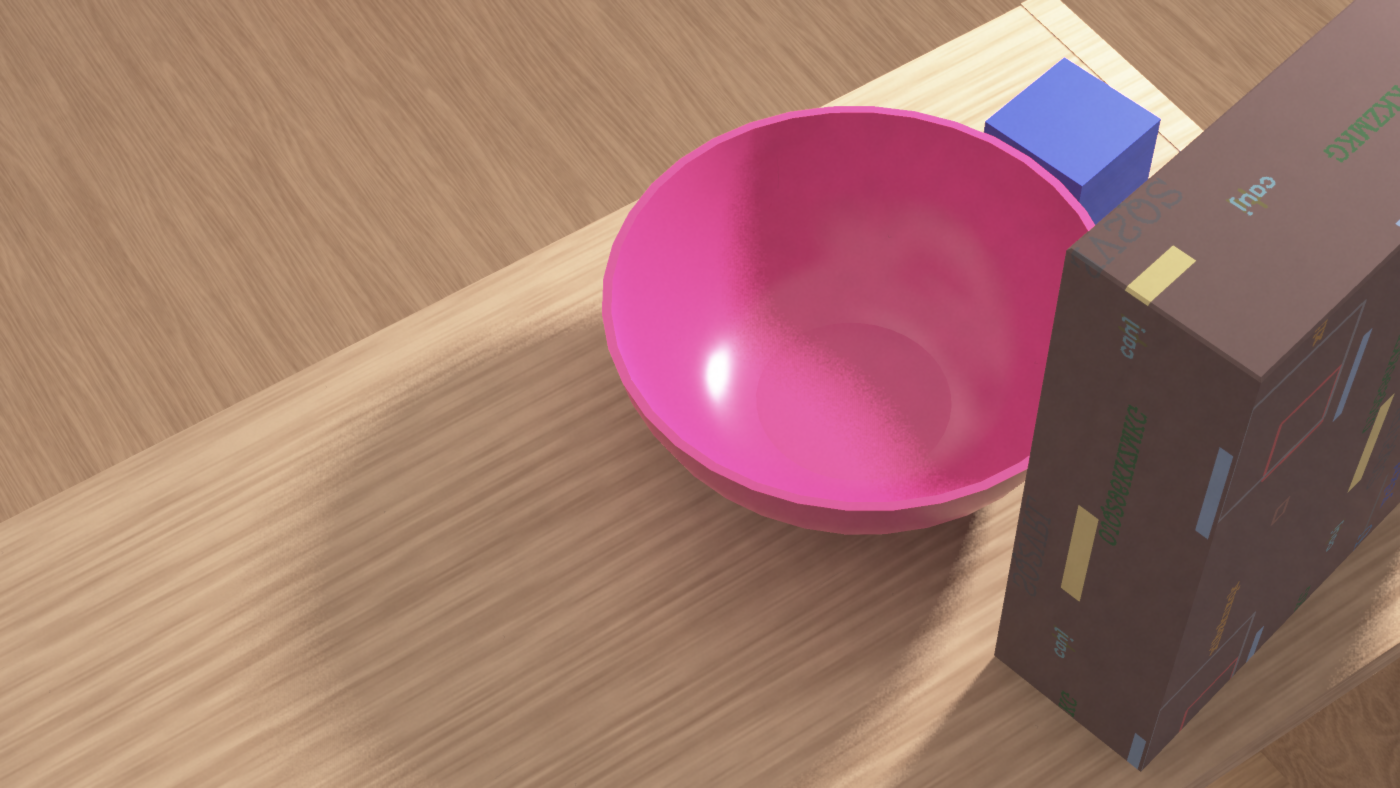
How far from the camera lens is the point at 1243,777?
97.7 centimetres

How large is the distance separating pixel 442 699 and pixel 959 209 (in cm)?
23.9

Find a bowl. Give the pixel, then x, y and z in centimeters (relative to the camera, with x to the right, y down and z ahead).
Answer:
(844, 314), at (4.9, -2.7, 77.2)

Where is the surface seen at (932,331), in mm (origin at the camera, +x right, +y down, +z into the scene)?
(79, -21, 766)

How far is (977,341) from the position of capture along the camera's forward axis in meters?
0.759

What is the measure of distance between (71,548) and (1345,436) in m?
0.396

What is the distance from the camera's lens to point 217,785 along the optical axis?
0.675m

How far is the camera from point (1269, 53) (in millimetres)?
2676

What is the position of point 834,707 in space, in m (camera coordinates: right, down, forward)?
(0.041, 0.096, 0.687)

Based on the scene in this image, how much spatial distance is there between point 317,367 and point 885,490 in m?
0.198

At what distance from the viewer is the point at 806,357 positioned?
2.499 ft

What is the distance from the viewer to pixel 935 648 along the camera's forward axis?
699 millimetres

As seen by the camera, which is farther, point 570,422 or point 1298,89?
point 570,422

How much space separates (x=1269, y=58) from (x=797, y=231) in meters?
2.034

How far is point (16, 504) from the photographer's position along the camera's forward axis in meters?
2.321

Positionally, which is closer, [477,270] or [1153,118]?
[1153,118]

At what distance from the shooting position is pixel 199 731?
0.686 meters

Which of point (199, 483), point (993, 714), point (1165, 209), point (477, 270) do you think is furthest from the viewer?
point (477, 270)
